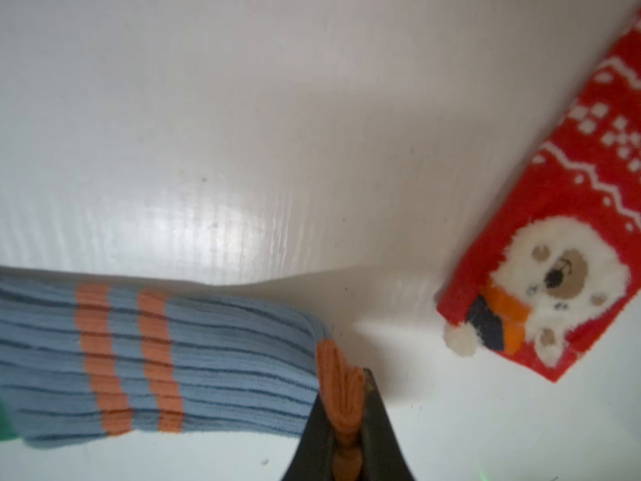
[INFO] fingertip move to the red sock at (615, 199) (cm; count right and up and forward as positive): +9.9, +5.6, +3.0
